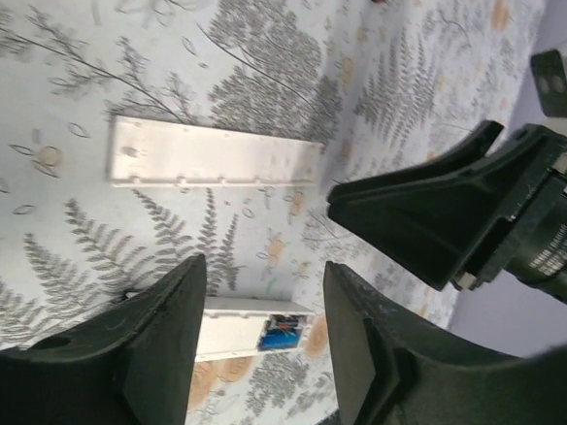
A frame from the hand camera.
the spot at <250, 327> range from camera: 0.238 m
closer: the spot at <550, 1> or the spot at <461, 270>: the spot at <461, 270>
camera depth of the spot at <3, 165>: 0.140 m
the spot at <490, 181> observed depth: 0.224 m
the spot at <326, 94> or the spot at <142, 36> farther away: the spot at <326, 94>
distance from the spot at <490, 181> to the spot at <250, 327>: 0.154 m
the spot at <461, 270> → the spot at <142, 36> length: 0.203 m
